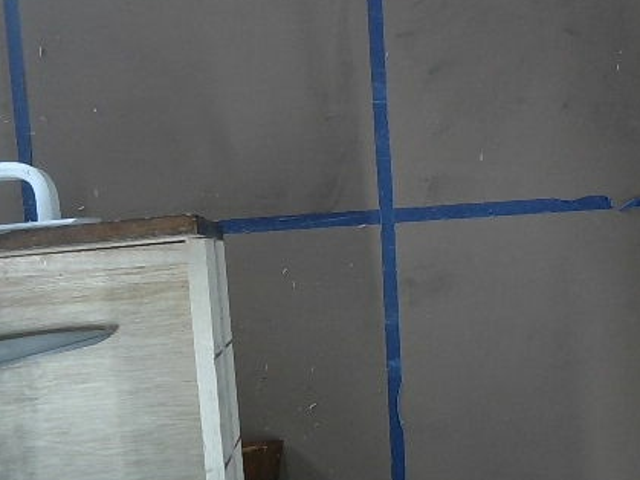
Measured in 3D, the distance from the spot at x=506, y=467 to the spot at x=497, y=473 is 0.3 inches.
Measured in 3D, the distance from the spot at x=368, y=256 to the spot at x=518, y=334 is 4.7 inches.
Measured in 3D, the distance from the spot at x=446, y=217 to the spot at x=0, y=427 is 12.0 inches.
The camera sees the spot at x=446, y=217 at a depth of 19.3 inches.
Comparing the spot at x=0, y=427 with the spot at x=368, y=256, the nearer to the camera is the spot at x=0, y=427.
